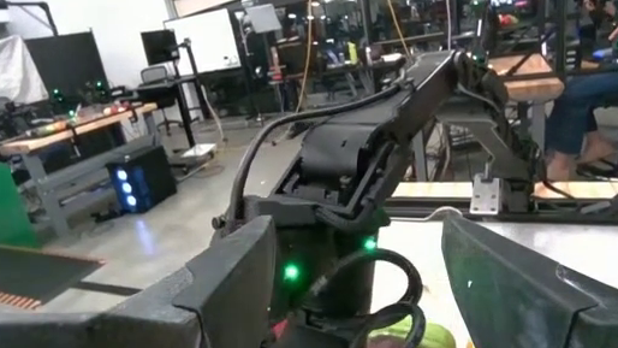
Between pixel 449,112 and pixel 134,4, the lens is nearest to pixel 449,112.
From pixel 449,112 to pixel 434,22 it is four hundred nineteen centimetres.
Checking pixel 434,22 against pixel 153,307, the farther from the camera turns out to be pixel 434,22.
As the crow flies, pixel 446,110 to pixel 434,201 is forty-one centimetres.
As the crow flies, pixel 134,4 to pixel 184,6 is sixty-five centimetres.
